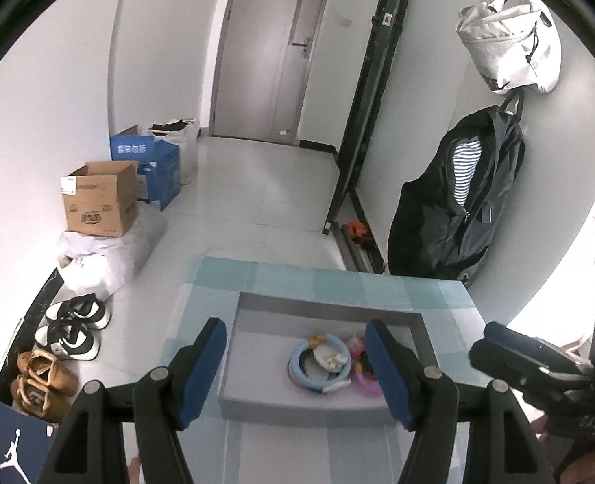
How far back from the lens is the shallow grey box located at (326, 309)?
21.8 cm
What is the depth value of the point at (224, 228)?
107.5 cm
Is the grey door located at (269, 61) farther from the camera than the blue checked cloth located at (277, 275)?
Yep
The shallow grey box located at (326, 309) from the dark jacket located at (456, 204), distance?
31.9 cm
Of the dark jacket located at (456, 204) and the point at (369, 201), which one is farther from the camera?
The point at (369, 201)
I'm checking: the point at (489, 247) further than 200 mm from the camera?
Yep
